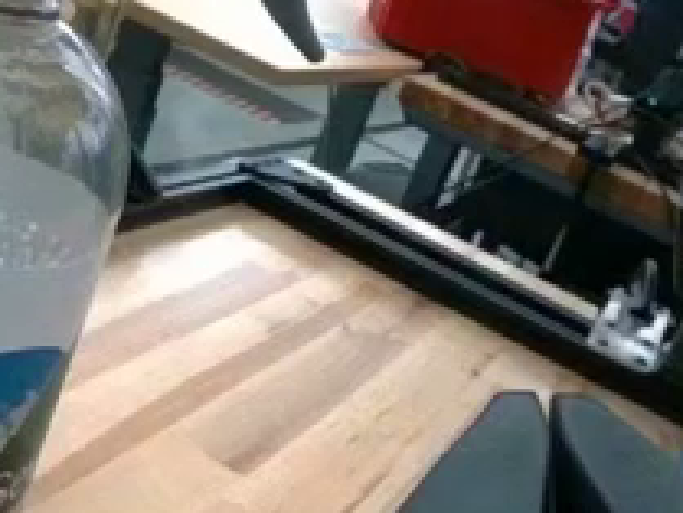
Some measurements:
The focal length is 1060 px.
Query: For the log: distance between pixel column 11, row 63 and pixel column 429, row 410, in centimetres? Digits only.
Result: 45.8
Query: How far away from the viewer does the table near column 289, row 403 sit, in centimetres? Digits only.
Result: 55.5
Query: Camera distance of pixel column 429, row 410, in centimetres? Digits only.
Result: 60.6
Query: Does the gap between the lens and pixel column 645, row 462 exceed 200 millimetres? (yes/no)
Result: No
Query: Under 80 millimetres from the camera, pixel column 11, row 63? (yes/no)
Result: No
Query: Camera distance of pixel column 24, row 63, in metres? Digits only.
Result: 0.177
